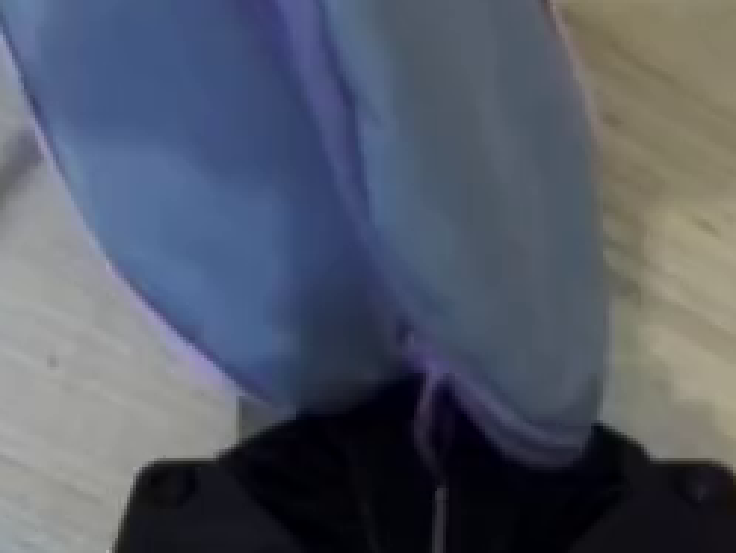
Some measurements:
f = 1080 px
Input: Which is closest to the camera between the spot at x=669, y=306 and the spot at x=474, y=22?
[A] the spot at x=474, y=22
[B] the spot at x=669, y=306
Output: A
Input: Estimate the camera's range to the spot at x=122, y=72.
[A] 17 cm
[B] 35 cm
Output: A
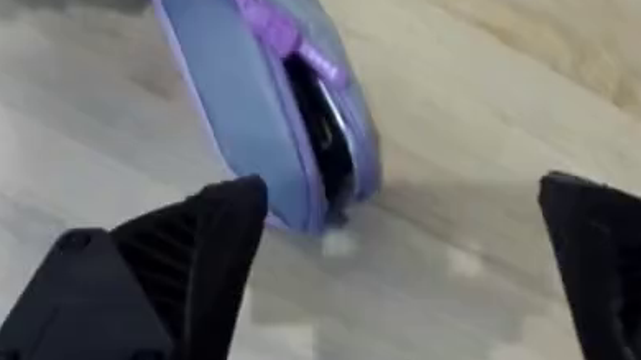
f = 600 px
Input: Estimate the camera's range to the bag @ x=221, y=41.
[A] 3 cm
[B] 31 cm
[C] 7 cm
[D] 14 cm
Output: B
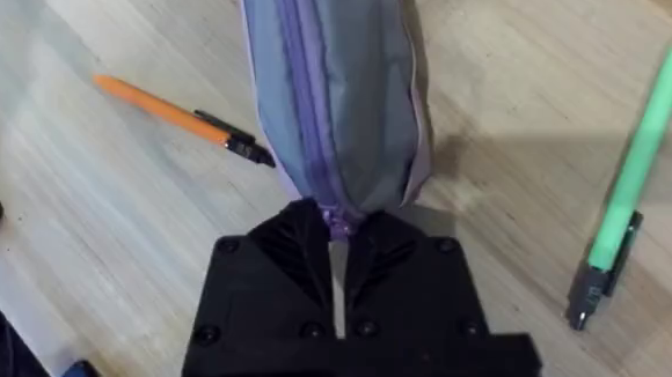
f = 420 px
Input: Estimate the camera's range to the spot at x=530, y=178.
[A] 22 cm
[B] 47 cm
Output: A
